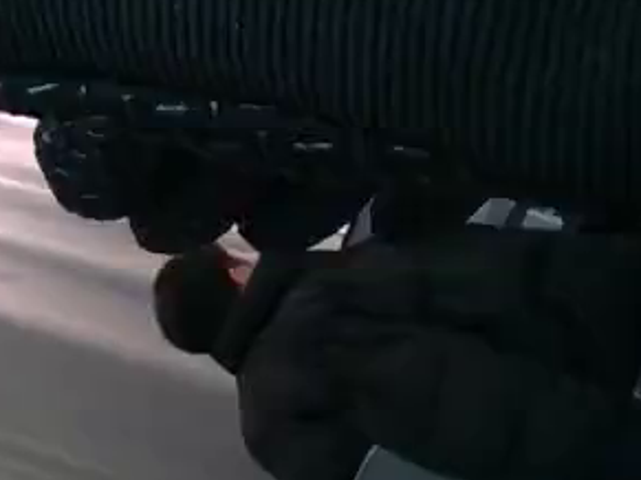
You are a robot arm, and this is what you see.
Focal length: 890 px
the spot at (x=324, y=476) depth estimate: 1.5 meters
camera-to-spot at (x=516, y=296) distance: 1.4 meters
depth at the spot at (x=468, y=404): 1.3 meters
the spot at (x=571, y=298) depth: 1.4 meters
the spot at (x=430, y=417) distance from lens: 1.3 meters
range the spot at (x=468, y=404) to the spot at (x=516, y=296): 0.2 meters
